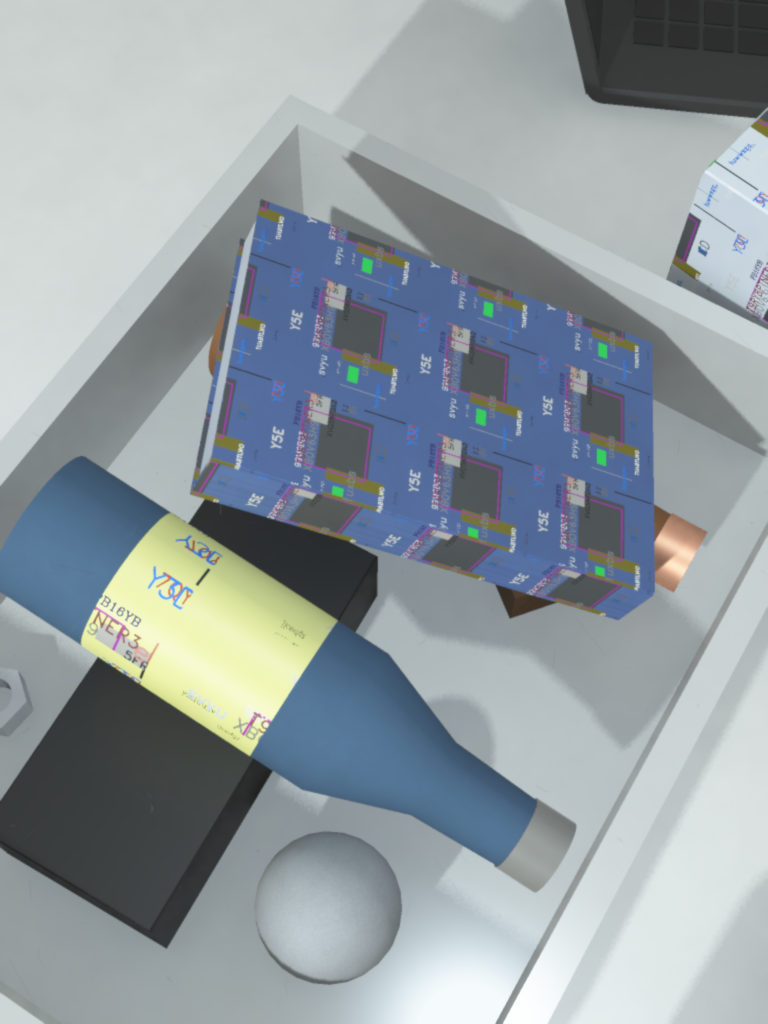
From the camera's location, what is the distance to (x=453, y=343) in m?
0.550

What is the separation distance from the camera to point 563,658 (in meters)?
0.599

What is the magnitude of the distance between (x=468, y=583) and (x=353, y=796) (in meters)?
0.145

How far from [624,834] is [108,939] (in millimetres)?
212

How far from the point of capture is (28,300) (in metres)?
0.678

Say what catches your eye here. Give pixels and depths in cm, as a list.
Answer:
- ball [328, 907]: 49.8 cm
- book [432, 417]: 52.8 cm

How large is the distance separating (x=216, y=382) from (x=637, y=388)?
18.1 cm

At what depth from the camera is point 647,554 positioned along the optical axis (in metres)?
0.540

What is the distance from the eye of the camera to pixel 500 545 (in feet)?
1.684

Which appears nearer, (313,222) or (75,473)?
(75,473)

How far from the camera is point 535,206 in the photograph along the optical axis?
706 millimetres

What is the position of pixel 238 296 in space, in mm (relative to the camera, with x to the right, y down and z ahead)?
(-58, -85, 538)

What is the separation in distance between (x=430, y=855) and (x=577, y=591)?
0.127 metres

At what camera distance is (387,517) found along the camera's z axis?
501mm

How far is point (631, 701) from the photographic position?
591mm

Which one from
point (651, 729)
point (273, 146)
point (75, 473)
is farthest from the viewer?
point (273, 146)

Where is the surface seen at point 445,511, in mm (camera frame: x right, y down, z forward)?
(23, 0, 510)
